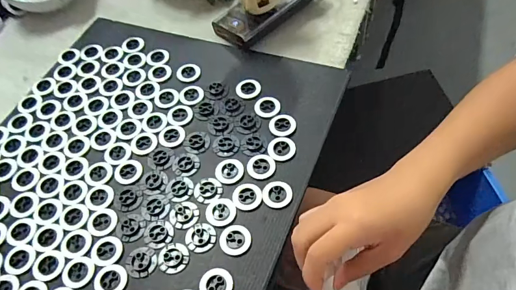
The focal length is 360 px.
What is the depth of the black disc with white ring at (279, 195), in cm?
34.8
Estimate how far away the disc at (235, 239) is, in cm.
32.8
